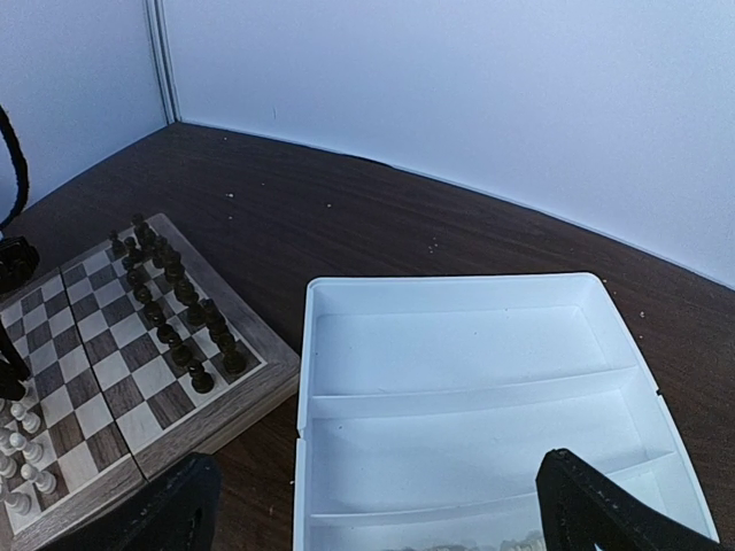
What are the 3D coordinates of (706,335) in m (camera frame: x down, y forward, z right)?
(0.072, 0.325, 0.379)

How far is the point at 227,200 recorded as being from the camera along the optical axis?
19.12 inches

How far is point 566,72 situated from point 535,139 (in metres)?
0.100

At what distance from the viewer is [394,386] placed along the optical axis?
11.39 inches

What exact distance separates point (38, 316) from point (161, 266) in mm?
147

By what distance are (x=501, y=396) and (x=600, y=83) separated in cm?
37.7

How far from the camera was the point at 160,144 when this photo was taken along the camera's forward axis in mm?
646

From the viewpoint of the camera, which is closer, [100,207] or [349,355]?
[349,355]

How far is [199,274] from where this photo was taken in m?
0.342

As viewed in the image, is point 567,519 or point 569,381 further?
point 569,381

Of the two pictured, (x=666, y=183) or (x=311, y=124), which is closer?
(x=666, y=183)

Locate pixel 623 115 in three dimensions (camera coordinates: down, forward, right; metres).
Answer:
(-0.190, 0.378, 0.302)

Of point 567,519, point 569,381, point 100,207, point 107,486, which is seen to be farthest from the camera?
point 100,207

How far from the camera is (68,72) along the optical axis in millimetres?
498

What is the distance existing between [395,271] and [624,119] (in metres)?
0.338

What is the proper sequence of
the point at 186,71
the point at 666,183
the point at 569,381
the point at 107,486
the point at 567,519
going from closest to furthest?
the point at 567,519, the point at 107,486, the point at 569,381, the point at 666,183, the point at 186,71

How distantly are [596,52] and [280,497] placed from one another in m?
0.534

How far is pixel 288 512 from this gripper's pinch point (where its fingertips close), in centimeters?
16.9

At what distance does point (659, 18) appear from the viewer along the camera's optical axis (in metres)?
0.288

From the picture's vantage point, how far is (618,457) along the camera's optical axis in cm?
23.5

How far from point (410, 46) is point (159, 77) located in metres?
0.579

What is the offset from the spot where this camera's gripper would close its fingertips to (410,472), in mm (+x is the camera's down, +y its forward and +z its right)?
(80, 145, 24)

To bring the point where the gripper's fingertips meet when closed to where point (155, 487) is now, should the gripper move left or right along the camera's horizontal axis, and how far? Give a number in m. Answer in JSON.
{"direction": "left", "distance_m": 0.050}

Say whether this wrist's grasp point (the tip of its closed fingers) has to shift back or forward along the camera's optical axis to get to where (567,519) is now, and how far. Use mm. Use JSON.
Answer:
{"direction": "back", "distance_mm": 17}

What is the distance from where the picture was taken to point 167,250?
31.0 cm

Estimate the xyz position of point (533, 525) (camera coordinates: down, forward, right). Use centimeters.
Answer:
(16.7, 20.4, 10.6)

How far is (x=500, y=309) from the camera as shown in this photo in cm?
34.9
